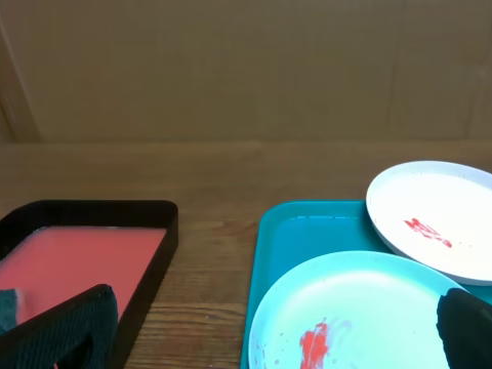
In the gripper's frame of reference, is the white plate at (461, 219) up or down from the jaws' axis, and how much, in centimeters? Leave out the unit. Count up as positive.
-12.8

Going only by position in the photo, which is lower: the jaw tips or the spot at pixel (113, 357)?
the spot at pixel (113, 357)

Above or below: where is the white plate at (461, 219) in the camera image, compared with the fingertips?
above

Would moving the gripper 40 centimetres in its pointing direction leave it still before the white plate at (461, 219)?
no

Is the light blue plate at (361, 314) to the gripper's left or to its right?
right

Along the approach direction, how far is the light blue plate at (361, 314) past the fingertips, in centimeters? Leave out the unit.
13.3

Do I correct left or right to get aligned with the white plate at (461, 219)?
right

